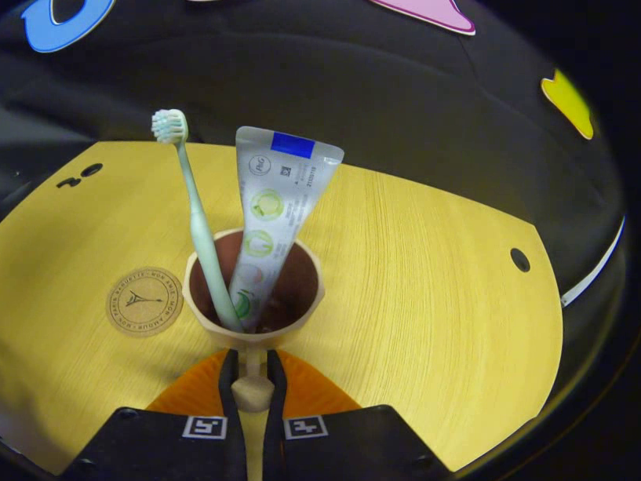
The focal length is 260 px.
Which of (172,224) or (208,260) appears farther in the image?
(172,224)

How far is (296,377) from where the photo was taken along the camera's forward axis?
0.351ft

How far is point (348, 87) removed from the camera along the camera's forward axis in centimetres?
29.0

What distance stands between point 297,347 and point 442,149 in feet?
1.250

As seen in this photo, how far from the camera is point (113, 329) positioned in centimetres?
17.3

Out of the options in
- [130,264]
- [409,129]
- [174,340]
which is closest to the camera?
[174,340]

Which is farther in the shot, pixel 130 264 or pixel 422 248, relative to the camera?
pixel 422 248

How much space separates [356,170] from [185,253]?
31.7 centimetres

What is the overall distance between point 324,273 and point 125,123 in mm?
535

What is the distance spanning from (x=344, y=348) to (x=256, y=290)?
131mm

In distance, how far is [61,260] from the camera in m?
0.204

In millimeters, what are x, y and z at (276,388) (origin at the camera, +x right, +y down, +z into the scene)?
(-15, 76, 95)

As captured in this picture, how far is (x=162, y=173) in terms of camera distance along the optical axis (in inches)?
14.12

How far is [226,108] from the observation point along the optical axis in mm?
342

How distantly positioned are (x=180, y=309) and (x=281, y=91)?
35.3 centimetres

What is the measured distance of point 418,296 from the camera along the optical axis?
270 mm

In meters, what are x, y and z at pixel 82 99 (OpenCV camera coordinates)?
(-0.470, -0.360, 0.267)

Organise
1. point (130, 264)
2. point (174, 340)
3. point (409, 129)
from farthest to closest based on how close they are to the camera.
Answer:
1. point (409, 129)
2. point (130, 264)
3. point (174, 340)

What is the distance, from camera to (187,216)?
0.297m

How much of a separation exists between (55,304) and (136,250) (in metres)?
0.143

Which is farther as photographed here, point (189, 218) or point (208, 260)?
point (189, 218)

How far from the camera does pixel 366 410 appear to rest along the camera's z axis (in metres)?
0.073

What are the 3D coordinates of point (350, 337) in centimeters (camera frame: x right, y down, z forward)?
(3.3, 10.4, 22.6)
